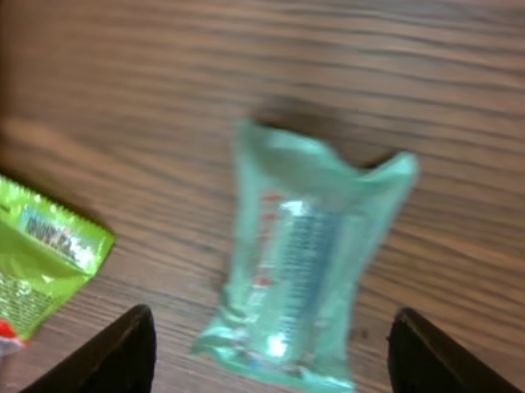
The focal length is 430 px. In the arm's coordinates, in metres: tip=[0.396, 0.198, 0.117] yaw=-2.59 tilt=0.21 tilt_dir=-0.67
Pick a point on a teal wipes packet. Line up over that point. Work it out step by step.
Teal wipes packet: at (319, 206)
Going straight down, the gripper lands at: (285, 211)
Gap right in the picture ≈ 0.013 m
Gap up in the picture ≈ 0.002 m
Picture right, in the arm's axes = (cos(yaw), sin(yaw)) = (cos(-2.59), sin(-2.59)) = (-0.852, -0.524)
Picture up, in the arm's axes = (-sin(yaw), cos(yaw)) = (0.524, -0.852)
Move = gap right × picture right + gap up × picture up = 0.013 × (-0.852, -0.524) + 0.002 × (0.524, -0.852) = (-0.010, -0.009) m
Target = tip + move = (0.396, 0.198) + (-0.010, -0.009) = (0.386, 0.189) m
Distance to move = √((-0.010)² + (-0.009)²) = 0.013 m
Lined up to begin with (within 0.02 m)? 0.013 < 0.02, so yes
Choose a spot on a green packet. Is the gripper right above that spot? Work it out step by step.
Green packet: at (36, 247)
Going straight down, the gripper lands at: (285, 211)
Gap right in the picture ≈ -0.128 m
Gap up in the picture ≈ -0.032 m
Picture right, in the arm's axes = (cos(yaw), sin(yaw)) = (cos(-2.59), sin(-2.59)) = (-0.852, -0.524)
Picture up, in the arm's axes = (-sin(yaw), cos(yaw)) = (0.524, -0.852)
Move = gap right × picture right + gap up × picture up = -0.128 × (-0.852, -0.524) + (-0.032) × (0.524, -0.852) = (0.092, 0.094) m
Target = tip + move = (0.396, 0.198) + (0.092, 0.094) = (0.488, 0.292) m
Distance to move = √(0.092² + 0.094²) = 0.132 m
Lined up (within 0.02 m)? 0.132 ≥ 0.02, so no
